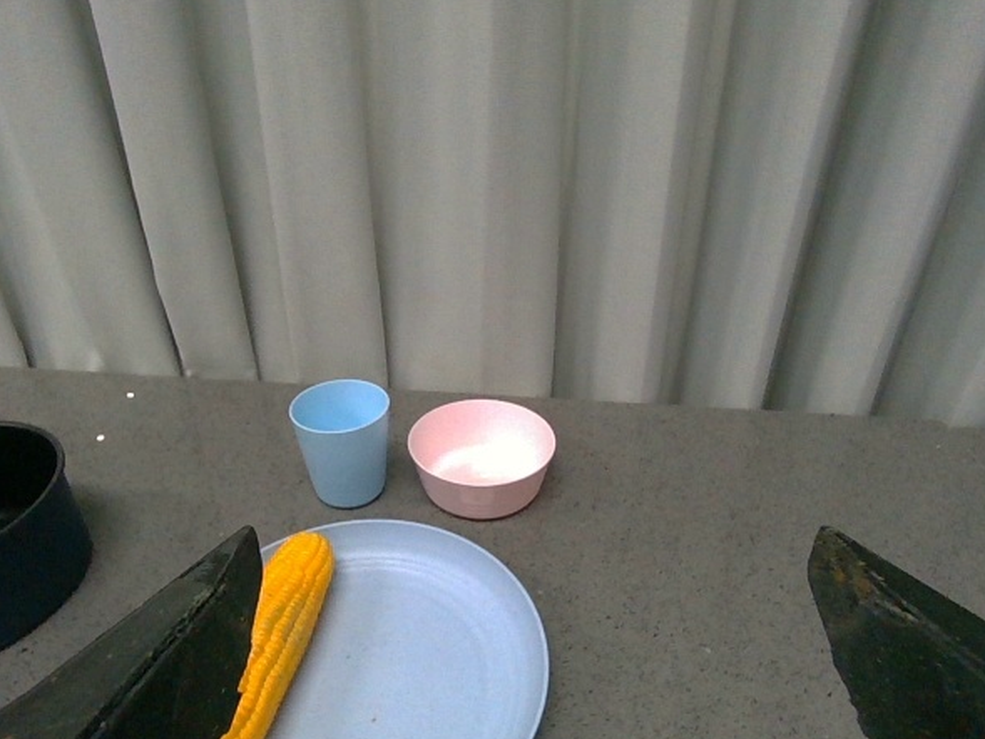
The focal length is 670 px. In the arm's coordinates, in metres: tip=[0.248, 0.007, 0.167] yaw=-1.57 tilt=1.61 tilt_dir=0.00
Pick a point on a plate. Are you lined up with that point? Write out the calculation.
Plate: pixel (417, 671)
Spot straight below the gripper: below the image
Gap right in the image ≈ -0.046 m
Gap up in the image ≈ 0.199 m
Image right, in the arm's axes = (cos(yaw), sin(yaw)) = (cos(-1.57), sin(-1.57)) = (0.001, -1.000)
Image up, in the arm's axes = (-sin(yaw), cos(yaw)) = (1.000, 0.001)
Move = gap right · image right + gap up · image up = -0.046 · (0.001, -1.000) + 0.199 · (1.000, 0.001) = (0.199, 0.046) m
Target = tip + move = (0.248, 0.007) + (0.199, 0.046) = (0.447, 0.053) m
Distance to move = √(0.199² + 0.046²) = 0.204 m
Lined up (within 0.02 m)? 0.204 ≥ 0.02, so no
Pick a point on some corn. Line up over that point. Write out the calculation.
Corn: pixel (273, 646)
Spot straight below the gripper: below the image
Gap right in the image ≈ -0.122 m
Gap up in the image ≈ 0.183 m
Image right, in the arm's axes = (cos(yaw), sin(yaw)) = (cos(-1.57), sin(-1.57)) = (0.001, -1.000)
Image up, in the arm's axes = (-sin(yaw), cos(yaw)) = (1.000, 0.001)
Move = gap right · image right + gap up · image up = -0.122 · (0.001, -1.000) + 0.183 · (1.000, 0.001) = (0.183, 0.122) m
Target = tip + move = (0.248, 0.007) + (0.183, 0.122) = (0.431, 0.129) m
Distance to move = √(0.183² + 0.122²) = 0.220 m
Already lined up (within 0.02 m)? 0.220 ≥ 0.02, so no
